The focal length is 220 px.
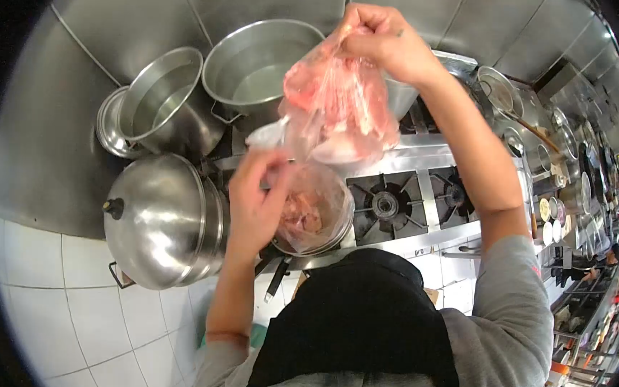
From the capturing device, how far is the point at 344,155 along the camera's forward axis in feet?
1.023

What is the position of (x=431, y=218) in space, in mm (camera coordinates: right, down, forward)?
(491, 98, 786)

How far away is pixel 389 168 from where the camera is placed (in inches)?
33.65

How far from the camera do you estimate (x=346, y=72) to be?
0.229m

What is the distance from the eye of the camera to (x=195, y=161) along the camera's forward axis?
727 millimetres

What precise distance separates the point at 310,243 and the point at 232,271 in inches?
14.29

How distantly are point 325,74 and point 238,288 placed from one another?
316 millimetres

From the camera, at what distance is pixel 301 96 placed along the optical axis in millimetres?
262

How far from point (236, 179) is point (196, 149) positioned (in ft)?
1.815

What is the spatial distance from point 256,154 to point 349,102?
13.6 cm

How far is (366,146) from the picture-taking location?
293 mm

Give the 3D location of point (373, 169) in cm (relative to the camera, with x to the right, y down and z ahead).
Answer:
(25.3, -9.7, 84.5)

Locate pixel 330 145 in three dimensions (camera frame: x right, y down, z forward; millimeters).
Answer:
(30, -70, 314)

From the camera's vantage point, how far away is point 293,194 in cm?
64.9

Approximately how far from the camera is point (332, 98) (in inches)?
10.10

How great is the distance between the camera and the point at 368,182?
2.750ft
